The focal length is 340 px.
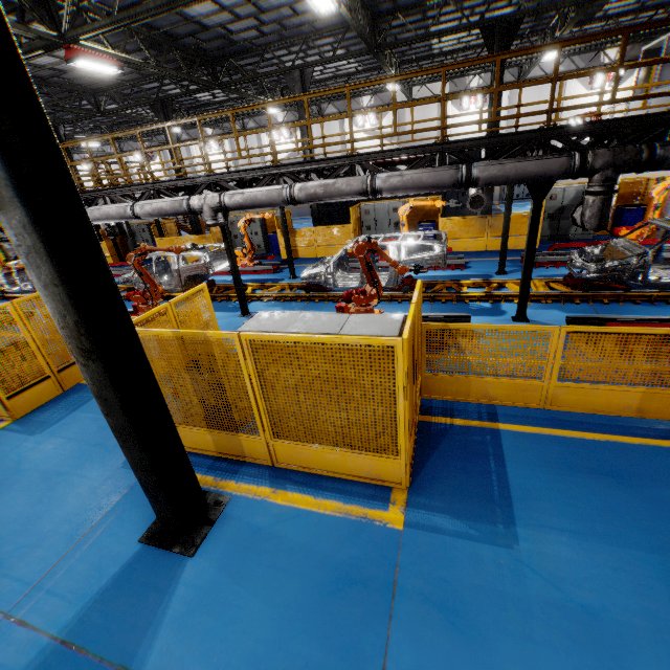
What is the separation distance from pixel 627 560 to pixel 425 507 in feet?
6.64

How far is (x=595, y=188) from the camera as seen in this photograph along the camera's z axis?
6430mm

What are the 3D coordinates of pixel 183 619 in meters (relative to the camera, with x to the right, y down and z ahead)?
(-1.54, 2.89, 3.41)

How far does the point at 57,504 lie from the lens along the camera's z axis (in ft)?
16.1

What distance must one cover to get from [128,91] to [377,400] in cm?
2427

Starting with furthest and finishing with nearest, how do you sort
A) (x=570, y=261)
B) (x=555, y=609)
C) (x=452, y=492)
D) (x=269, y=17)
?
(x=269, y=17) > (x=570, y=261) > (x=452, y=492) > (x=555, y=609)

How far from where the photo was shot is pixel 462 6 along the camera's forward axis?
13266 millimetres

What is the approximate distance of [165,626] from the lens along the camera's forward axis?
3369 millimetres

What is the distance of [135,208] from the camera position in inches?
381

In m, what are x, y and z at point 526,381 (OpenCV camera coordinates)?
(3.08, 0.75, 5.41)

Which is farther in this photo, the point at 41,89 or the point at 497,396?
the point at 41,89

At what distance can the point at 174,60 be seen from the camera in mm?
15195

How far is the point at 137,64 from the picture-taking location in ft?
39.0

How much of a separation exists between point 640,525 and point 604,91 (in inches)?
425

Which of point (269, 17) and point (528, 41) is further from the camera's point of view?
point (528, 41)

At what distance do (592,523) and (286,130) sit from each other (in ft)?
110

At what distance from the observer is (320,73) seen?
66.3ft

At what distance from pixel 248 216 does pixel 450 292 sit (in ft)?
30.5

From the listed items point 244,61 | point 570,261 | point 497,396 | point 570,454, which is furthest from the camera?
point 244,61

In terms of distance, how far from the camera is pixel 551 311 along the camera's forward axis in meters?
8.71

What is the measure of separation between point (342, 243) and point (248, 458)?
43.3 ft

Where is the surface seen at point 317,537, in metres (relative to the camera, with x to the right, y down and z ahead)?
(-0.21, 2.43, 4.02)

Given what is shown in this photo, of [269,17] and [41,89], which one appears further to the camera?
[41,89]
